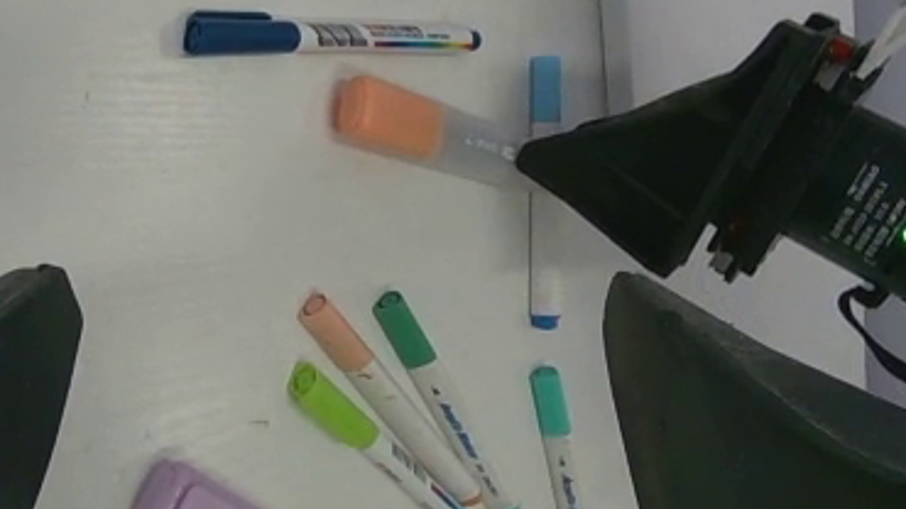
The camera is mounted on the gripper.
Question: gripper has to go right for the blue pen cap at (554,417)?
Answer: Yes

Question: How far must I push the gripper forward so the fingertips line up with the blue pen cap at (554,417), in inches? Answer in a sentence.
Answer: Looking down the gripper's axis, the fingertips are behind the blue pen cap at (554,417) by 4.2 inches.

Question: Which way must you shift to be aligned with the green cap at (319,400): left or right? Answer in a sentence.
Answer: With the gripper as reference, the green cap at (319,400) sits to the left.

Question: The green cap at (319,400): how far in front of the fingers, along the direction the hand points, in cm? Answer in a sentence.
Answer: The forward distance from the fingertips along the approach axis to the green cap at (319,400) is 6.7 centimeters.

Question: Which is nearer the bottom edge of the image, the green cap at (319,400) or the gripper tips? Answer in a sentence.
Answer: The green cap at (319,400) is nearer the bottom of the image than the gripper tips.

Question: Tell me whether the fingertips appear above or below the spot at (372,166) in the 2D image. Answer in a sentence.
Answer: The fingertips appear below the spot at (372,166) in the 2D image.

